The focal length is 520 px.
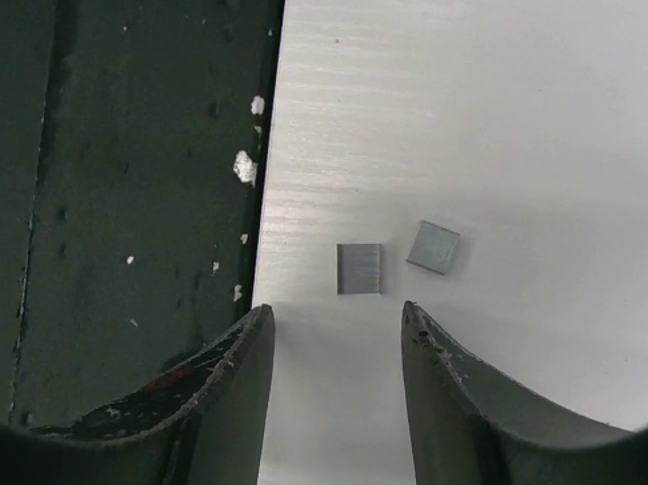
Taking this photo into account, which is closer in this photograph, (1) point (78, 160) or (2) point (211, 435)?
(2) point (211, 435)

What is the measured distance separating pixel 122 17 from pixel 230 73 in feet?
0.11

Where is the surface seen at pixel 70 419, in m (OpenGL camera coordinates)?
(-0.074, -0.052, -0.154)

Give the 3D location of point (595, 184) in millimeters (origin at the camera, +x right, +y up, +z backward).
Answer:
(80, 17, -150)

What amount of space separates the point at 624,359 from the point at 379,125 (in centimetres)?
10.0

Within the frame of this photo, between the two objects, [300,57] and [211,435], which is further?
[300,57]

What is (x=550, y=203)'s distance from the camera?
0.15 m

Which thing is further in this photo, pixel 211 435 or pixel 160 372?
pixel 160 372

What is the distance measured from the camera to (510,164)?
151 millimetres

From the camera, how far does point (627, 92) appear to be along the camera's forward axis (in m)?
0.15

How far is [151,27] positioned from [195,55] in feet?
0.05

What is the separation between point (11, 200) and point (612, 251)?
0.576 ft

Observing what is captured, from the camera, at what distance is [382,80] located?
0.15m

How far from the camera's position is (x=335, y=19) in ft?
0.50

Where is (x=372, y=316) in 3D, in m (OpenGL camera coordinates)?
(0.014, -0.022, -0.153)

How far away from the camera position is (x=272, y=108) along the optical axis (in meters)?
0.15

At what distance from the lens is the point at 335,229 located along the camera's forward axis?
153 millimetres

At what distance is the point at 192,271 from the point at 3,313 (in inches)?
2.19

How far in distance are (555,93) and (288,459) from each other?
0.13 meters

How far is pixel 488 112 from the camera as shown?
151 millimetres

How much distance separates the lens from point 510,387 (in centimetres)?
8.8
